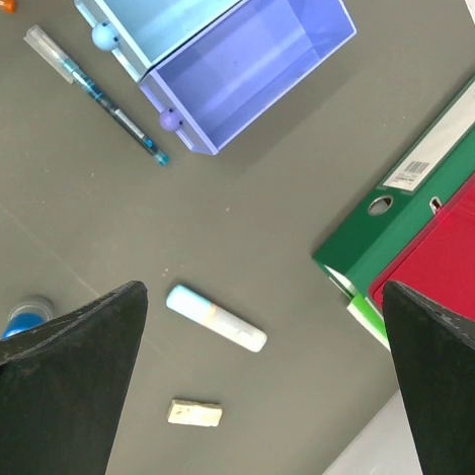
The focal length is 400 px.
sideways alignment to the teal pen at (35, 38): 18 centimetres left
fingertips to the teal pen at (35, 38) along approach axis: 24 centimetres
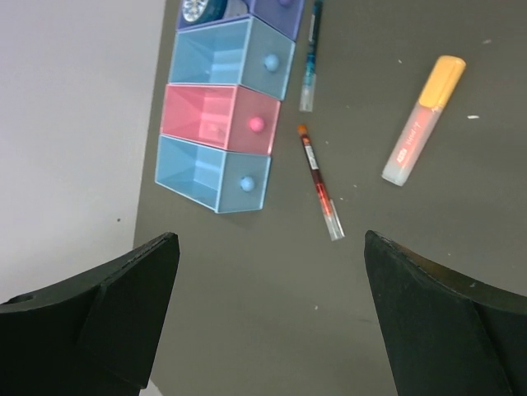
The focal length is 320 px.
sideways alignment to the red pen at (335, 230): 7 centimetres right
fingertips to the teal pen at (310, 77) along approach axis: 27 centimetres
